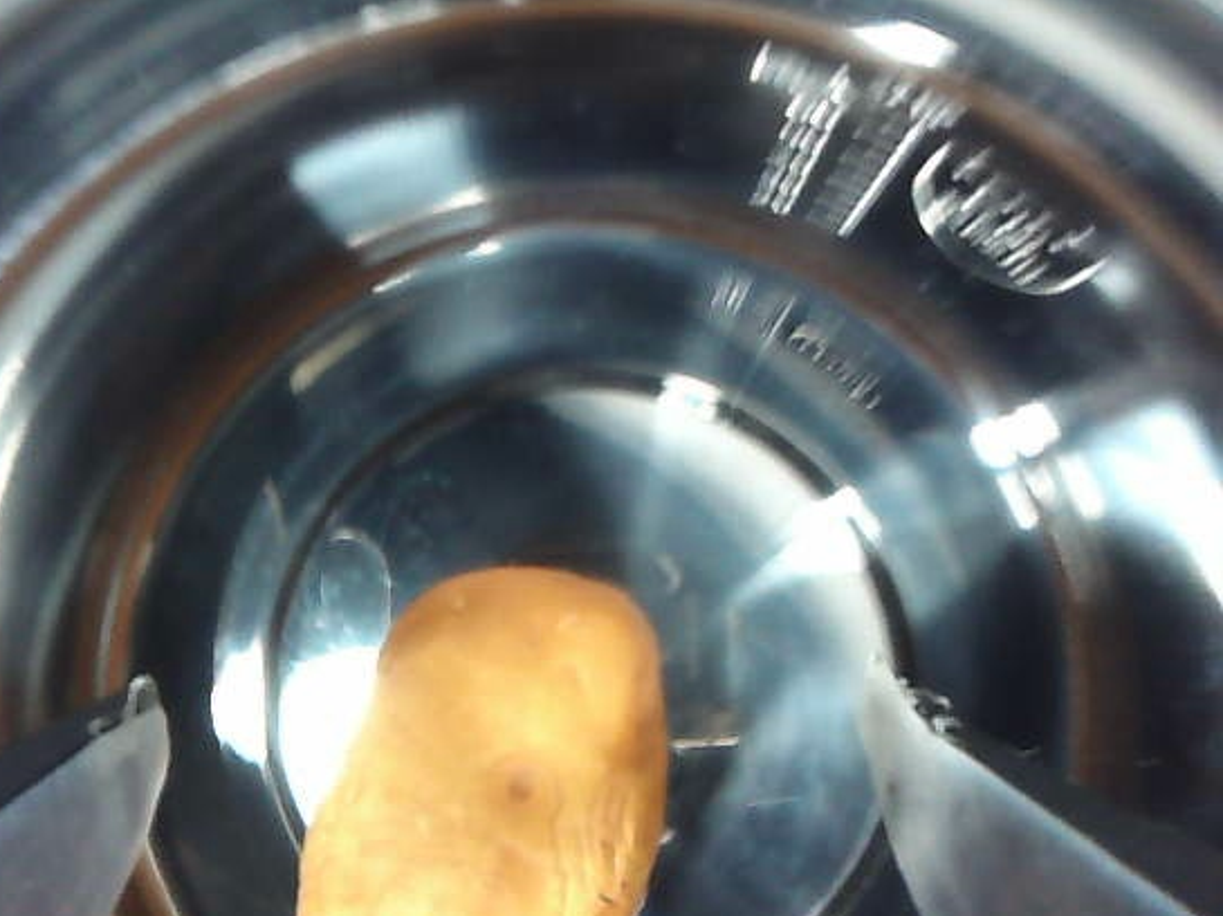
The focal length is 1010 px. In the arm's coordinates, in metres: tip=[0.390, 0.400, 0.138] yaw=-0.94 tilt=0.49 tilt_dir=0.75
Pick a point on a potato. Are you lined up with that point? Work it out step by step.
Potato: at (494, 811)
Going straight down, the gripper lands at: (526, 702)
Error right in the picture ≈ -0.004 m
Error up in the picture ≈ -0.016 m
Picture right, in the arm's axes = (cos(yaw), sin(yaw)) = (cos(-0.94), sin(-0.94)) = (0.590, -0.808)
Picture up, in the arm's axes = (-sin(yaw), cos(yaw)) = (0.808, 0.590)
Move = error right × picture right + error up × picture up = -0.004 × (0.590, -0.808) + (-0.016) × (0.808, 0.590) = (-0.015, -0.006) m
New position = tip + move = (0.390, 0.400) + (-0.015, -0.006) = (0.375, 0.394) m
Length of the move = √((-0.015)² + (-0.006)²) = 0.016 m
Lined up (within 0.02 m)? 0.016 < 0.02, so yes
